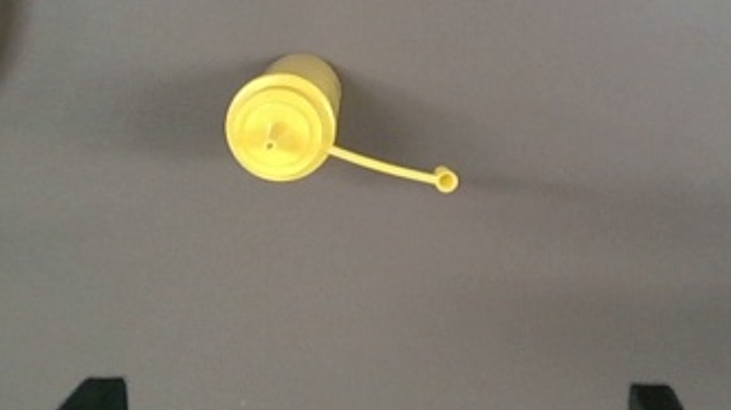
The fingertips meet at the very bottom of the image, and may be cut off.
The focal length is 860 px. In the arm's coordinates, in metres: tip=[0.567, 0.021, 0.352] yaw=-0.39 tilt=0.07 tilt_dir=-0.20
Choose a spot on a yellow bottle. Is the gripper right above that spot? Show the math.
Yellow bottle: at (282, 120)
Spot straight below the gripper: (378, 131)
Gap right in the image ≈ -0.041 m
Gap up in the image ≈ 0.028 m
Image right, in the arm's axes = (cos(yaw), sin(yaw)) = (cos(-0.39), sin(-0.39)) = (0.925, -0.380)
Image up, in the arm's axes = (-sin(yaw), cos(yaw)) = (0.380, 0.925)
Move = gap right × image right + gap up × image up = -0.041 × (0.925, -0.380) + 0.028 × (0.380, 0.925) = (-0.027, 0.041) m
New position = tip + move = (0.567, 0.021) + (-0.027, 0.041) = (0.540, 0.062) m
Distance to move = √((-0.027)² + 0.041²) = 0.049 m
Lined up (within 0.02 m)? 0.049 ≥ 0.02, so no
